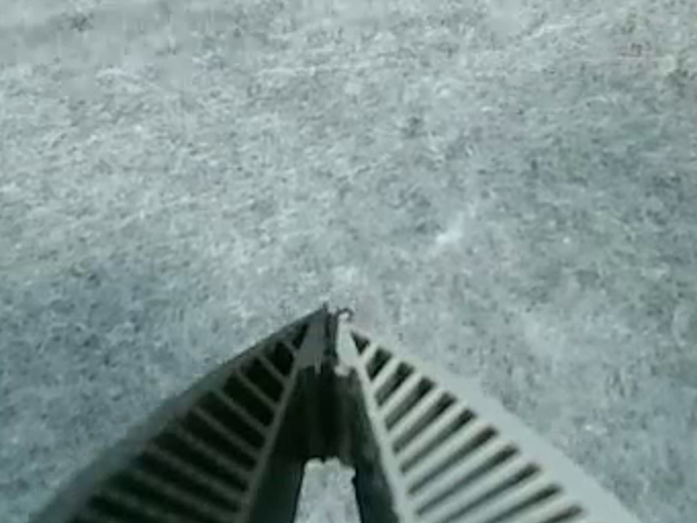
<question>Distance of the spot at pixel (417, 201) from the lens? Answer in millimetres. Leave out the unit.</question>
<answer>180</answer>
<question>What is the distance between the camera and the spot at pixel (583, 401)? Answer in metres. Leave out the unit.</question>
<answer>0.168</answer>
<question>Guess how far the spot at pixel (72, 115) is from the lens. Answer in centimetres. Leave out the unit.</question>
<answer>18.3</answer>
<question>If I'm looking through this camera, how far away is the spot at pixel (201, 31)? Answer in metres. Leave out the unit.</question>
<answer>0.191</answer>
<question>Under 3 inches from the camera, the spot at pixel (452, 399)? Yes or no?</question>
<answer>No.</answer>
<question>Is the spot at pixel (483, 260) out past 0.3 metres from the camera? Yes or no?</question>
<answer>No.</answer>
